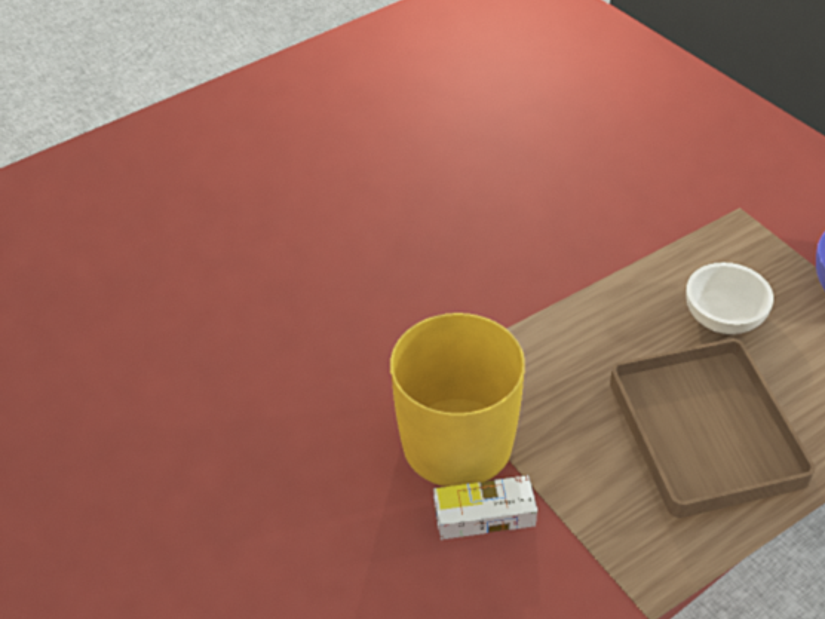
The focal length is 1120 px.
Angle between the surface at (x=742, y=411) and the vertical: 90°
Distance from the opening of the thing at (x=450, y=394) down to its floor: 106 mm
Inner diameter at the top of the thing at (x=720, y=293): 74 mm
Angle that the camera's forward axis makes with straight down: 44°
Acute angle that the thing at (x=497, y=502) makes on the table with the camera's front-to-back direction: 84°
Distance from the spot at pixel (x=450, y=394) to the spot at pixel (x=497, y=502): 132 mm
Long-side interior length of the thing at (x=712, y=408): 153 mm
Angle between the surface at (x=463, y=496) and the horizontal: 0°
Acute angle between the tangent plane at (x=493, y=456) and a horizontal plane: 85°
